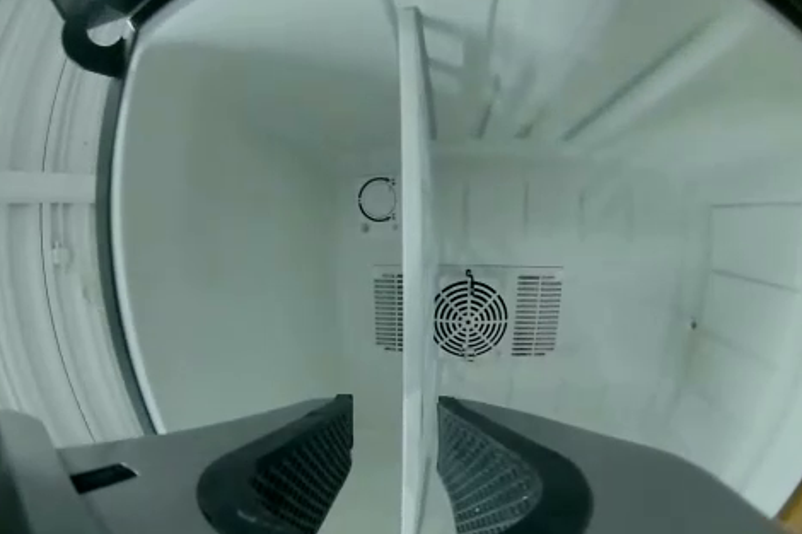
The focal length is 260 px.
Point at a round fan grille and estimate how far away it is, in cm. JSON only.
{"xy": [470, 316], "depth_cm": 24.9}
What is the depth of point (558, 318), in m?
0.236
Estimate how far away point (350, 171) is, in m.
0.254
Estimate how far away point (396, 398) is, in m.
0.282
